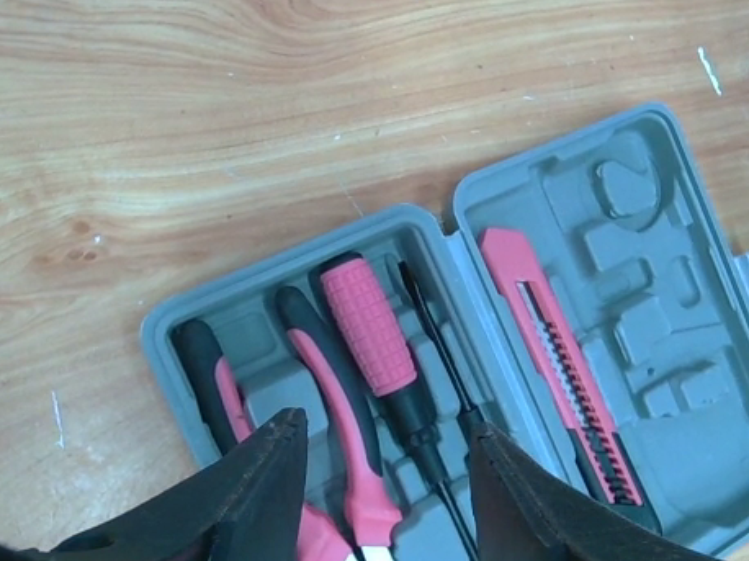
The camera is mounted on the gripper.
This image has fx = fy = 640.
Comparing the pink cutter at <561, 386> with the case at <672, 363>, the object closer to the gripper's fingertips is the pink cutter.
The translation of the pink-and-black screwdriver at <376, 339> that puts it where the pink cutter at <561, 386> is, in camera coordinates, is 79 millimetres right, 20 millimetres down and 27 millimetres forward.
